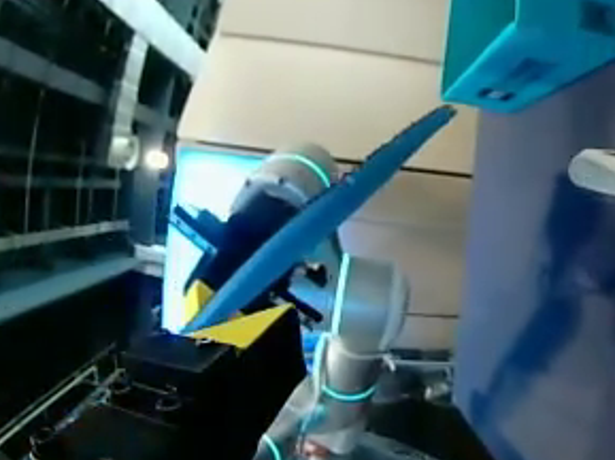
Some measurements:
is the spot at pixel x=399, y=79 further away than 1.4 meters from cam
yes
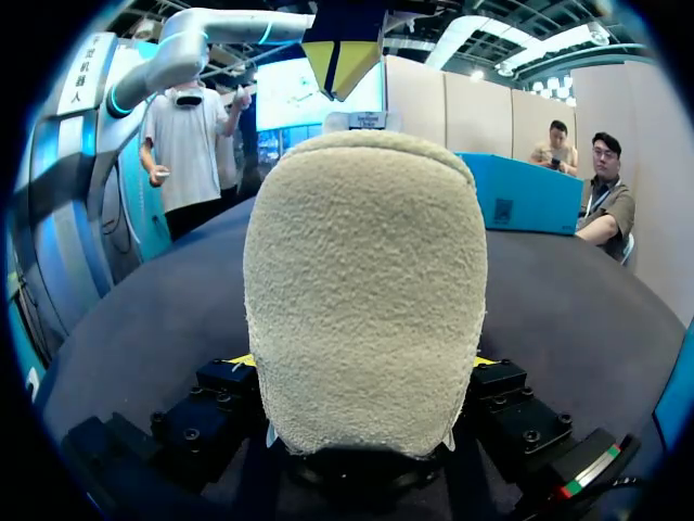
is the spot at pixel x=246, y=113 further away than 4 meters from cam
no
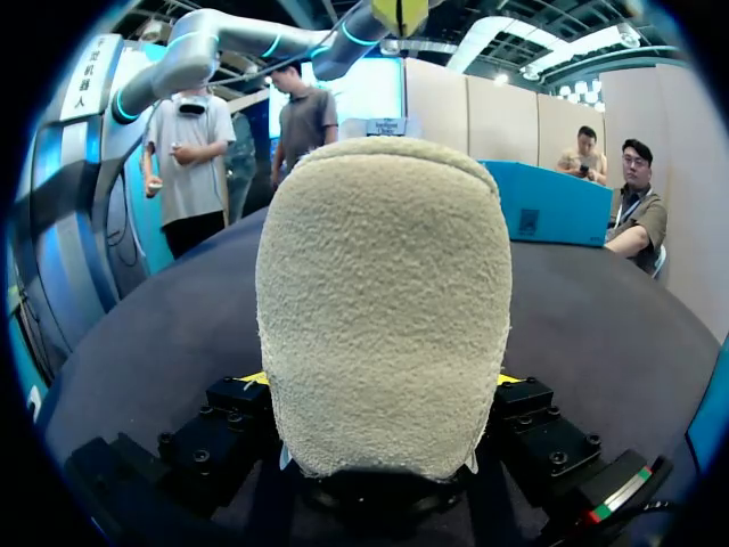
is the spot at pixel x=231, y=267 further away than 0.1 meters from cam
yes
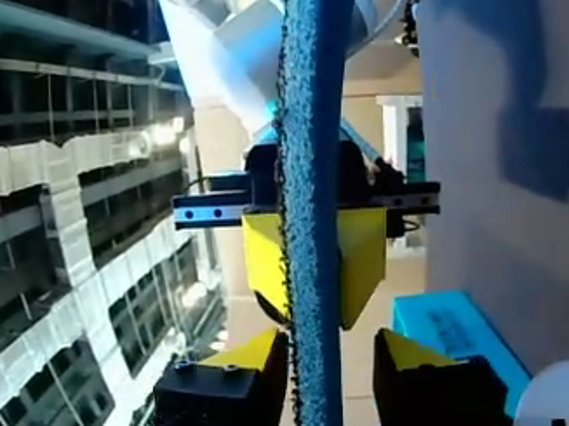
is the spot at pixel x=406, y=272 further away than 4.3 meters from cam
no
